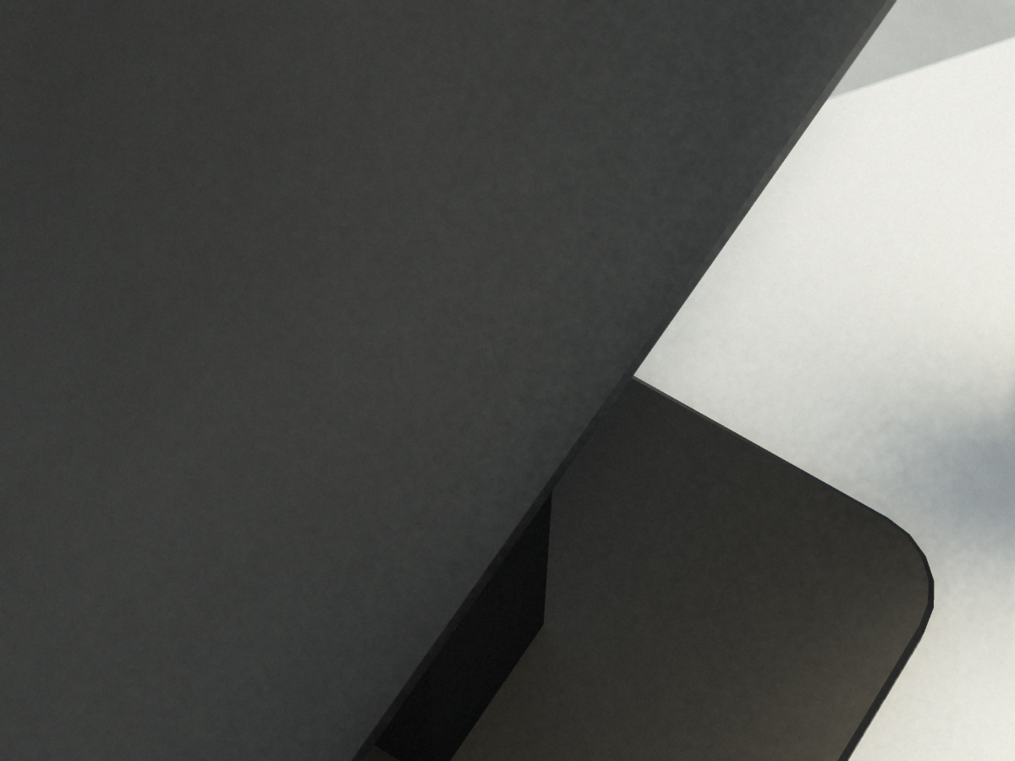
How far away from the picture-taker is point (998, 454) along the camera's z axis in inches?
28.27

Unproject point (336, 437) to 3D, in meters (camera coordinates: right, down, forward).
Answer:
(-0.028, 0.009, 0.396)

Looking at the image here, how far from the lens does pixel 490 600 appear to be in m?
0.605

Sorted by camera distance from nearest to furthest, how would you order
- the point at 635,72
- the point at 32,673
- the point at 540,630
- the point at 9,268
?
the point at 9,268
the point at 32,673
the point at 635,72
the point at 540,630

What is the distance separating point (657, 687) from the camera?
67.1cm

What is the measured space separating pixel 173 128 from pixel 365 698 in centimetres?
23.7

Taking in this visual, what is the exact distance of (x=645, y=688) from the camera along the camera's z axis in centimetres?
67.1

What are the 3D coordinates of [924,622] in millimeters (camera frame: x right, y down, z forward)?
(117, 68, 683)

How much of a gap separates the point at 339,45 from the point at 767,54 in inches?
9.01

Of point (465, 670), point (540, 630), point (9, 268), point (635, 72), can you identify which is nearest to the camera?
point (9, 268)

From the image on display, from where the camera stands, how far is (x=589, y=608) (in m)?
0.682

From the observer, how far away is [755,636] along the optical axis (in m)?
0.679

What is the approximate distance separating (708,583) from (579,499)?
4.4cm

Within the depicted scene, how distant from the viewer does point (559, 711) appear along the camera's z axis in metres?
0.667

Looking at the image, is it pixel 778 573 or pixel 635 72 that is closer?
pixel 635 72

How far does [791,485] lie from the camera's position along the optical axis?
70.1 cm

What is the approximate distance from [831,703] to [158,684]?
1.070 feet

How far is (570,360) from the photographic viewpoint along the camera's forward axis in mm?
510

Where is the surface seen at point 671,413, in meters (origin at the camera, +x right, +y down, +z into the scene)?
(0.048, 0.010, 0.712)

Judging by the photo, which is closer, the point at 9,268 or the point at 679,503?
the point at 9,268

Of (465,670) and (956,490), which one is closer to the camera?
(465,670)

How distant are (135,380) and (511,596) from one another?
1.055ft

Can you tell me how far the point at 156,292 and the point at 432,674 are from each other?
29.9 cm
